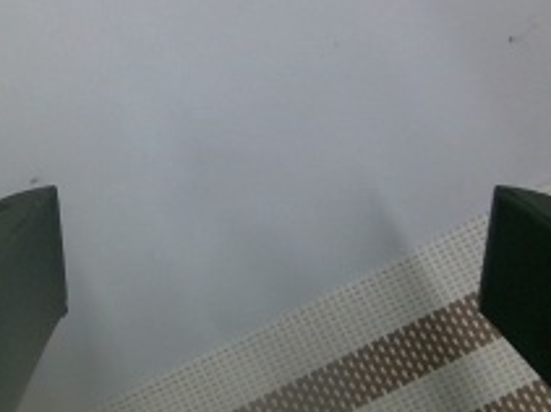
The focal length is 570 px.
<question>Give me the range from the camera to the surface at (534,225). (in millimetres) Format: JSON</question>
<answer>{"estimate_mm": 86}</answer>
<question>Give me the range from the camera to the surface at (238,288). (in millimetres) Format: JSON</question>
<answer>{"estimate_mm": 138}</answer>
<question>Give me the range from the camera to the surface at (299,361). (in millimetres) Format: JSON</question>
<answer>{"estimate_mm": 135}</answer>
<question>Give me the range from the camera to the surface at (348,110). (in millimetres) Format: JSON</question>
<answer>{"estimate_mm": 144}</answer>
<question>Give me the range from the camera to the surface at (450,353). (in millimetres) Format: JSON</question>
<answer>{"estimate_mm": 135}</answer>
<question>Give me the range from the camera to the surface at (487,108). (in millimetres) Format: JSON</question>
<answer>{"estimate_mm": 144}</answer>
<question>How far off is the surface at (356,142) from whoever took this picture (millimetres)? Format: JSON</question>
<answer>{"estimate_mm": 143}</answer>
